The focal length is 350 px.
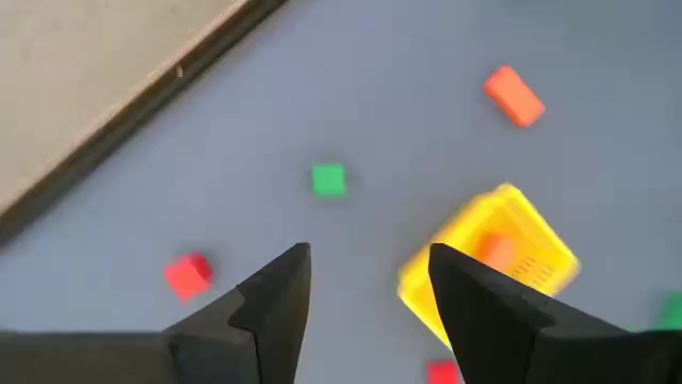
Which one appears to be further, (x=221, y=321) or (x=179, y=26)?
(x=179, y=26)

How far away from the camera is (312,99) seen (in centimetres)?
35.7

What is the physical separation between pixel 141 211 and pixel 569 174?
18.53 inches

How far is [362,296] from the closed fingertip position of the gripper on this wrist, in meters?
0.286

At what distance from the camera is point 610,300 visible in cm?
41.7

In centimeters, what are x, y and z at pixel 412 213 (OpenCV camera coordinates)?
(7.6, 2.1, 37.9)

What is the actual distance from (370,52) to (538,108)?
192mm

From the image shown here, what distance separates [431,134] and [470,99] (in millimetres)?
59

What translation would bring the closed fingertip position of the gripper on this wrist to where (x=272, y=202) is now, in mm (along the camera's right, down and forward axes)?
(-85, -12, 251)

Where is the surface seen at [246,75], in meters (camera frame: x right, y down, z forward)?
(-0.098, -0.121, 0.347)

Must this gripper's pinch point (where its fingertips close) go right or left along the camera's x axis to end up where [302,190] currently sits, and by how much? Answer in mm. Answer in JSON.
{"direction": "left", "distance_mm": 54}

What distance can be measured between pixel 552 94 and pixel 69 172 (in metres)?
0.508

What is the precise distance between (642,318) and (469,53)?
38.9 centimetres

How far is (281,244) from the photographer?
365 mm

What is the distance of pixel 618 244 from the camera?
1.353ft

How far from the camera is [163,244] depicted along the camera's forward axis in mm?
350

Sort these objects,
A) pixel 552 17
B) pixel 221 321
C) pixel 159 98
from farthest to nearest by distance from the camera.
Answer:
pixel 552 17
pixel 159 98
pixel 221 321

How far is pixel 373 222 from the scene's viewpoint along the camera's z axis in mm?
375

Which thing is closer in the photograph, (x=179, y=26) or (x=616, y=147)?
(x=179, y=26)

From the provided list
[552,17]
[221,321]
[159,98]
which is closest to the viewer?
[221,321]

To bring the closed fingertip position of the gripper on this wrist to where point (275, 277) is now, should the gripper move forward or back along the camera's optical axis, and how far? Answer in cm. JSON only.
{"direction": "back", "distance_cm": 3.3}

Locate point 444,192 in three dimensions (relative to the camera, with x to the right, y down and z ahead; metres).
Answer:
(0.112, -0.003, 0.382)

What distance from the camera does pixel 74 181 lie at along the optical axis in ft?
1.075

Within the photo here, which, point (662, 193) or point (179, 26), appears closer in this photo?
point (179, 26)

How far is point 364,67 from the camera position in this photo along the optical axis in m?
0.361

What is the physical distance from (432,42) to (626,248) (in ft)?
1.115

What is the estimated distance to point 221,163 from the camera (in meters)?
0.351
